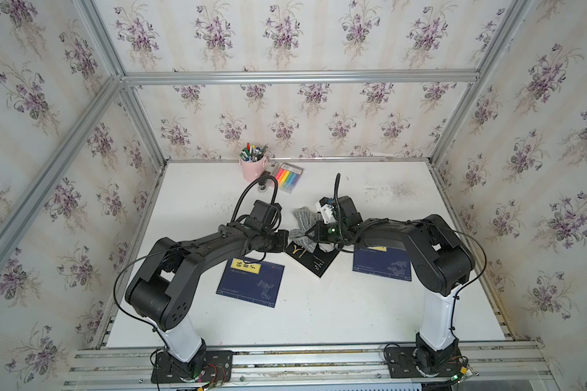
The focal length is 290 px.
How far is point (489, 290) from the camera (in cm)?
91.4
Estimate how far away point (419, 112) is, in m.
1.12
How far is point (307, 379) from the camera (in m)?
0.74
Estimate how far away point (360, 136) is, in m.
1.22
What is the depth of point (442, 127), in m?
1.16
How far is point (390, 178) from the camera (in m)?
1.17
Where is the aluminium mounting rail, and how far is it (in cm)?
(489, 365), 75.8 cm
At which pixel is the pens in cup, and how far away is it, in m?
(251, 153), 1.127 m
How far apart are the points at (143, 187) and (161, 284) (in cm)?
78.7
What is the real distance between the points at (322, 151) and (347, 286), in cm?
59.8
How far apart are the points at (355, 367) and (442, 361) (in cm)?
21.9
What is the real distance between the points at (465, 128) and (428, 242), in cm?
71.7
